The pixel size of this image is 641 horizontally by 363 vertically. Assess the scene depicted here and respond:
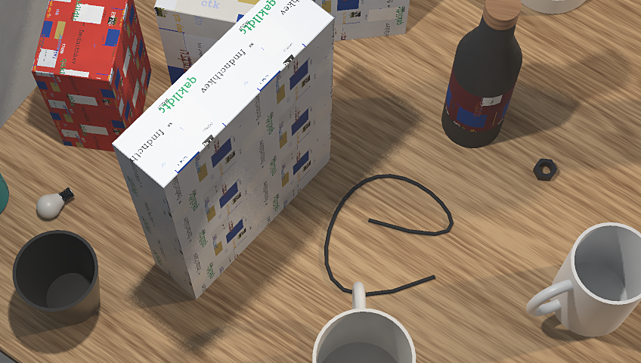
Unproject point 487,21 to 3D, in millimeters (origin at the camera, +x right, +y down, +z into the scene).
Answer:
(140, -134, 1071)

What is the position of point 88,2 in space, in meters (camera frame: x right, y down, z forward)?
(-0.207, -0.159, 1.140)

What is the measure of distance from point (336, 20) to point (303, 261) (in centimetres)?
24.3

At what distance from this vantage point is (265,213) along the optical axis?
3.946 feet

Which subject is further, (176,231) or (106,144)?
(106,144)

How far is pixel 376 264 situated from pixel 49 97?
1.122ft

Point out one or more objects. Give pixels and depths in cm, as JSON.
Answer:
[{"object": "mug", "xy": [363, 336], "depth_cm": 117.0}]

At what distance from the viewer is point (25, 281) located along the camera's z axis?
114.9 centimetres

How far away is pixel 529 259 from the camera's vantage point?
122.4 cm

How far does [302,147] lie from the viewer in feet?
3.796

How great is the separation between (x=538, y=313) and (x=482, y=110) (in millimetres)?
193

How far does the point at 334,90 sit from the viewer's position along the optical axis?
129.0 cm

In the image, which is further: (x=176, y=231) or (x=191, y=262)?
(x=191, y=262)

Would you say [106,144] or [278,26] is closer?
[278,26]

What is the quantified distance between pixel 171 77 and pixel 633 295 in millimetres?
482

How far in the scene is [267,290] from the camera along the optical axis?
1.211 m

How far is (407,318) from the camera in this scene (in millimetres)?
1202

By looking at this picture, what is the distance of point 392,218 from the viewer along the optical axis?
4.063ft
